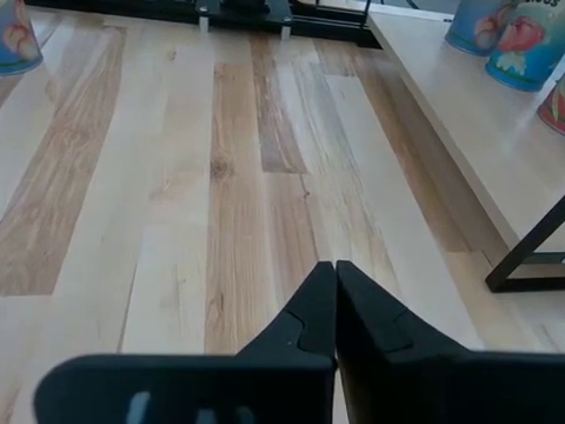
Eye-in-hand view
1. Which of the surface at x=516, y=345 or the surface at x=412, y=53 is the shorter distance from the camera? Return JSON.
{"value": "surface at x=516, y=345"}
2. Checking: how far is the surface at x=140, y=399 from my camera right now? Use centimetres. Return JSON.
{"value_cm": 3.6}
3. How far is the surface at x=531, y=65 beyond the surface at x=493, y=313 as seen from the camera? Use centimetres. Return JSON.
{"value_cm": 13.5}
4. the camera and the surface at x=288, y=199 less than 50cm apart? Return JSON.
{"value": true}
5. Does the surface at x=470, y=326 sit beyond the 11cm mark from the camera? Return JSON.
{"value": true}
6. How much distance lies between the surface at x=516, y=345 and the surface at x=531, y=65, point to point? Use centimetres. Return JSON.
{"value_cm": 30.5}
